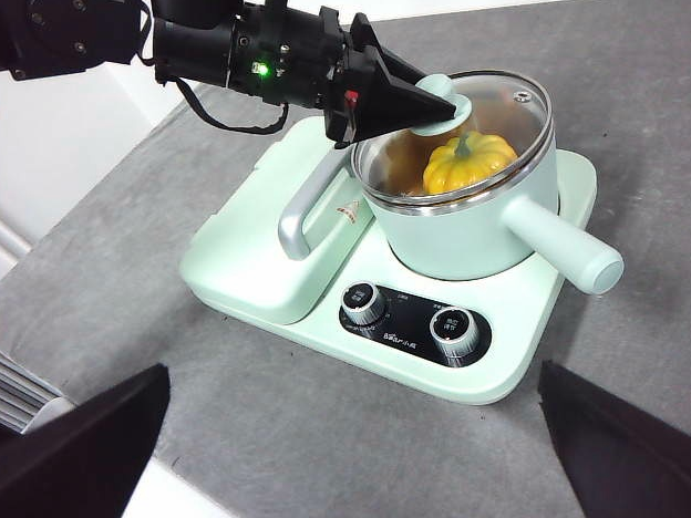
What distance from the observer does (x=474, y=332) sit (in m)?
0.356

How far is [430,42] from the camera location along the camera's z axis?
0.778m

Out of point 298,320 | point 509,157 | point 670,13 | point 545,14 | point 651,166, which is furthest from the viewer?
point 545,14

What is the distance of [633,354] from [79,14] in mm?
436

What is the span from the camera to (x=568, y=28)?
0.665 meters

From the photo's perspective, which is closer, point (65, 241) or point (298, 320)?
point (298, 320)

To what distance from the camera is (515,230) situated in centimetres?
35.3

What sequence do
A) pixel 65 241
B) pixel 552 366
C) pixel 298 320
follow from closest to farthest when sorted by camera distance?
pixel 552 366 → pixel 298 320 → pixel 65 241

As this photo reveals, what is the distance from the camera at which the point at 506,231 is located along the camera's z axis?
0.365 m

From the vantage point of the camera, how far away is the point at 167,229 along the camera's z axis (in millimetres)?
722

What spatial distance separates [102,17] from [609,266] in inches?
13.19

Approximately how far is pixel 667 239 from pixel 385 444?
0.292 m

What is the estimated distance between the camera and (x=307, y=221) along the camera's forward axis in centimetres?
44.2

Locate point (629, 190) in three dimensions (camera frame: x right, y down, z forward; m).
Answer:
(0.266, -0.064, 0.466)

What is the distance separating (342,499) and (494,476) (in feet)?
0.382

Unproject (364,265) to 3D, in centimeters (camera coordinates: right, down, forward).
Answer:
(1.8, 0.6, 45.7)

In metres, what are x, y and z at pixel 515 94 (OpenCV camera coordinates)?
(0.133, -0.129, 0.391)

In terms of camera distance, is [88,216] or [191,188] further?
[88,216]

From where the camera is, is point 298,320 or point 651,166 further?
point 651,166

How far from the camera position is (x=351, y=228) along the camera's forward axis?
0.469m

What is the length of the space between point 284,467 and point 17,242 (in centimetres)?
132.1

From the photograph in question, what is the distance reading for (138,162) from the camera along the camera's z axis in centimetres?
89.5

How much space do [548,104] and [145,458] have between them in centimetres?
35.4
